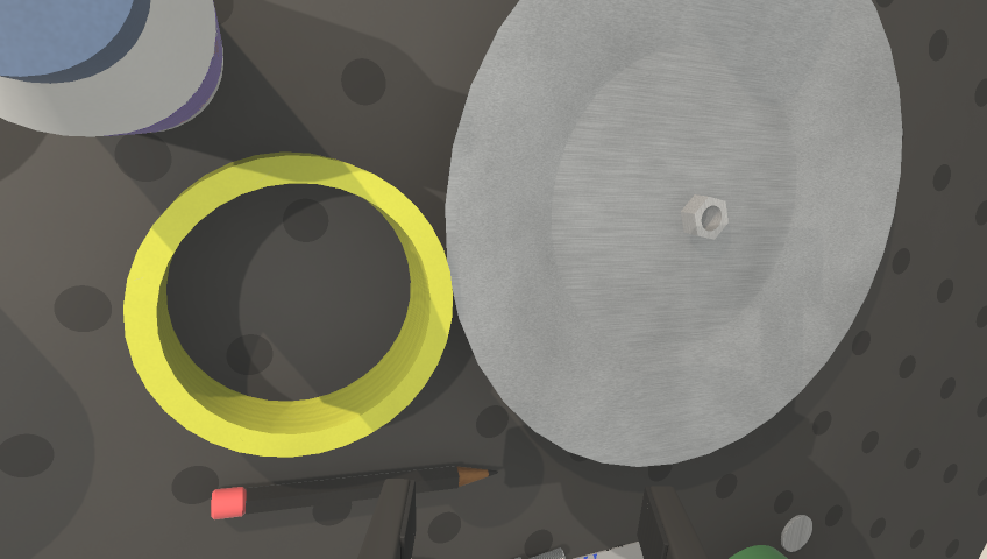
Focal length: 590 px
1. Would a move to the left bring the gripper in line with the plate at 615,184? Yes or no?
No.
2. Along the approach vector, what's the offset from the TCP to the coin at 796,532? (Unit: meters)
Still 0.148 meters.
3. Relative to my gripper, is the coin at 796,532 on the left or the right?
Should be right.
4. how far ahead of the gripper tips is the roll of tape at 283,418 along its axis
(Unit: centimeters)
5.5 centimeters ahead.
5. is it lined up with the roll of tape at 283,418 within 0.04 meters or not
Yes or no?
No.
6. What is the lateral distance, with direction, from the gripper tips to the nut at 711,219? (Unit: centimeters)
About 8.3 centimeters right, I think.
